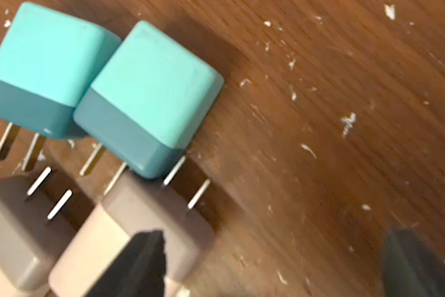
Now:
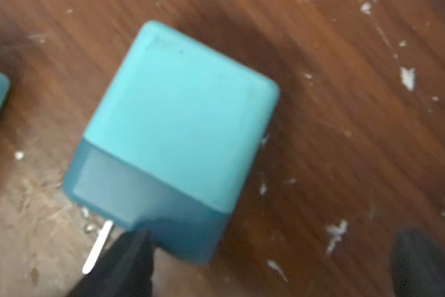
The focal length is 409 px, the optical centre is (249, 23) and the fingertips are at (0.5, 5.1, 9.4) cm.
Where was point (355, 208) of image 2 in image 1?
[360, 104]
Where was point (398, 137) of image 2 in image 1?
[386, 52]
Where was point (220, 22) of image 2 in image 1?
out of view
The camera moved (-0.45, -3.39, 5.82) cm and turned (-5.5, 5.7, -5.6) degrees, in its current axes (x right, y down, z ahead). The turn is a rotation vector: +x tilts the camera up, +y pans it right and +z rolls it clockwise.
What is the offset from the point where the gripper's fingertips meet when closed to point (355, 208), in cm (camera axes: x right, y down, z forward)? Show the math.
Same point in image 1: (360, 104)
Lens distortion: small
Corrected for the turn = (360, 104) rotated by (5.5, -5.7, 5.6) degrees = (310, 71)
Shift in y = 71 - 208 = -137 px
Pixels from centre = 71 - 23 = 48 px
Depth = (focal length * move down - pixels from centre * move ahead) / shift = (409 * (-3.39) - 48 * 5.82) / (-137) = (-1386.51 - 279.36) / (-137) = -1665.87 / (-137) = 12.2 cm
Right of the camera ~ 3.1 cm
Down from the camera ~ 5.2 cm
Offset = (right, down, depth) - fingertips = (3.1, 5.2, 12.2) - (0.5, 5.1, 9.4) = (2.6, 0.1, 2.8) cm
Between the fingers? no
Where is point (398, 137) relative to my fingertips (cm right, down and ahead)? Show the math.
Same point in image 1: (386, 52)
Lens distortion: small
Corrected for the turn = (386, 52) rotated by (5.5, -5.7, 5.6) degrees = (340, 23)
Shift in y = 23 - 137 = -114 px
Pixels from centre = 23 - 23 = 0 px
Depth = (focal length * move down - pixels from centre * move ahead) / shift = (409 * (-3.39) - 0 * 5.82) / (-114) = (-1386.51 - 0) / (-114) = -1386.51 / (-114) = 12.2 cm
Right of the camera ~ 4.4 cm
Down from the camera ~ 3.2 cm
Offset = (right, down, depth) - fingertips = (4.4, 3.2, 12.2) - (0.5, 5.1, 9.4) = (3.9, -1.9, 2.8) cm
Between the fingers? no
